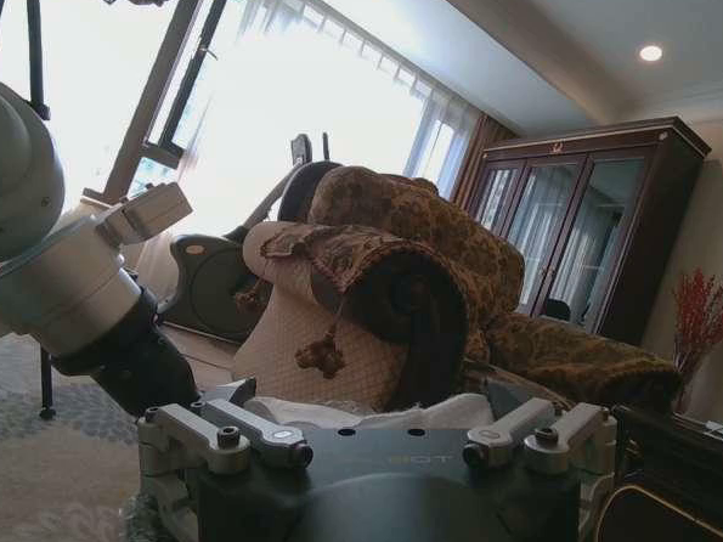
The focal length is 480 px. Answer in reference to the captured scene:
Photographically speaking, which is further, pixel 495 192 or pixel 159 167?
pixel 495 192

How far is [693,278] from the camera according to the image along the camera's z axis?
249.6 cm

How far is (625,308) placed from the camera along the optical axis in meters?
2.741

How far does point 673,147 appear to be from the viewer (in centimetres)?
274.9

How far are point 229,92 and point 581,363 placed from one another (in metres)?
2.713

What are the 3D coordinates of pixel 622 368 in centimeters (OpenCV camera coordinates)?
(75.6, 28.4, 138.8)

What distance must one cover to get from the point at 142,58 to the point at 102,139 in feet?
1.826

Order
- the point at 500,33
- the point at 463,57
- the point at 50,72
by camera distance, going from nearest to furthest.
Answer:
1. the point at 50,72
2. the point at 500,33
3. the point at 463,57

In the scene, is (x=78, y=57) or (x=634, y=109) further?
(x=634, y=109)

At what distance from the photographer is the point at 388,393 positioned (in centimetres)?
103.2

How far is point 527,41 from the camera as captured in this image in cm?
305.9

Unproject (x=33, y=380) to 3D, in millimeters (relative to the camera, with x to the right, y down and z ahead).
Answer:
(-876, 294, 1228)

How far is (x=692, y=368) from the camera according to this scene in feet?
8.006

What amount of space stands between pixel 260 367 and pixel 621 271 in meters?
2.155

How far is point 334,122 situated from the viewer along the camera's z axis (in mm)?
3548

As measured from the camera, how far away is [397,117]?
3807 mm

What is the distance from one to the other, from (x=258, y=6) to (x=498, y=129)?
2202mm

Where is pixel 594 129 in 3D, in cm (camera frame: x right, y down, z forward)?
(150.4, -91.4, 311.0)

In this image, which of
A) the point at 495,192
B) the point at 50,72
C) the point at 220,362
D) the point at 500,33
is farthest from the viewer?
the point at 495,192

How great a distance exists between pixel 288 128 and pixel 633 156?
2.218m

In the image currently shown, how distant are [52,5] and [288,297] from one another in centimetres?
241.6

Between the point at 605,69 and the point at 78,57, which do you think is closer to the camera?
the point at 78,57

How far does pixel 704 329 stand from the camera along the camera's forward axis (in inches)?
97.70
